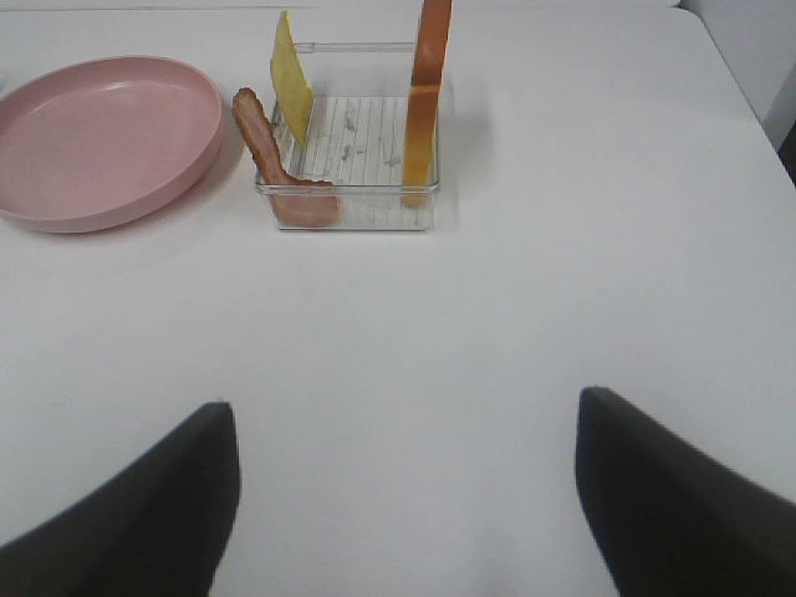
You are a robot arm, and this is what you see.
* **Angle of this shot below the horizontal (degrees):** 53
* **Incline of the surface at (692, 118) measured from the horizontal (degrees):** 0
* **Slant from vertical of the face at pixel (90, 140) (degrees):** 89
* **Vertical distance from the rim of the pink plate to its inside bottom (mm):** 23
